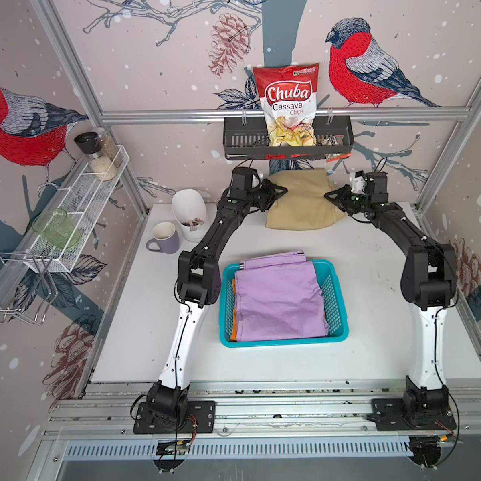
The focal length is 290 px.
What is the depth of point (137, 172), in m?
1.153
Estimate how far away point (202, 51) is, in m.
0.830
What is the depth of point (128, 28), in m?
0.786
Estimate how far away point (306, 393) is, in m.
0.810
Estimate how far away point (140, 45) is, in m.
0.808
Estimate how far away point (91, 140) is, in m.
0.802
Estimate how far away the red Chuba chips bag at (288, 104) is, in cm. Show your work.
Edge pixels: (261, 104), (315, 104)
Physical size ≈ 15.5 cm
Apparent size = 315 − 261 = 54 px
Distance from the camera = focal length × physical size ÷ apparent size = 290 × 15.5 ÷ 54 = 83.2 cm
